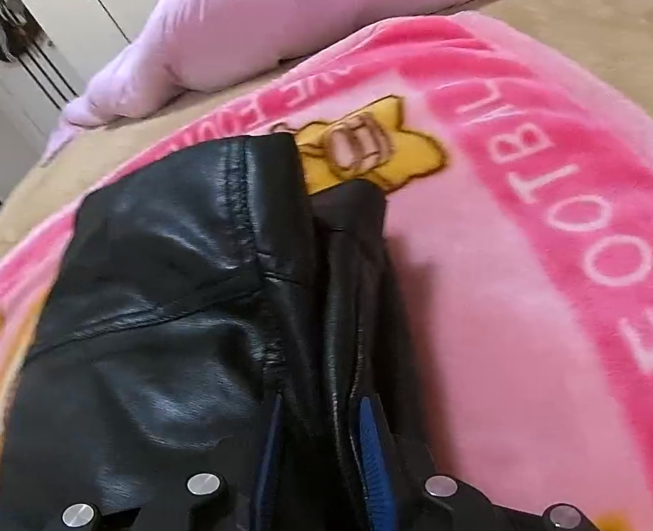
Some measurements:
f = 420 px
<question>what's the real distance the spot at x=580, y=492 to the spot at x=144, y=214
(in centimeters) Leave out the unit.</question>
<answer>22</answer>
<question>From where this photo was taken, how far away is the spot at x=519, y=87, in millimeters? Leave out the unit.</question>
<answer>296</answer>
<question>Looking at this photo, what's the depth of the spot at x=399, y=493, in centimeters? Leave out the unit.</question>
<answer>7</answer>
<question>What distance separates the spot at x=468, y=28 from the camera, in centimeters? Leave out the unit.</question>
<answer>41</answer>
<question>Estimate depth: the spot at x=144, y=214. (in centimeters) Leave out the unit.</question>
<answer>18</answer>
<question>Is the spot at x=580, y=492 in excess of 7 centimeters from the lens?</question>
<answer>Yes.</answer>
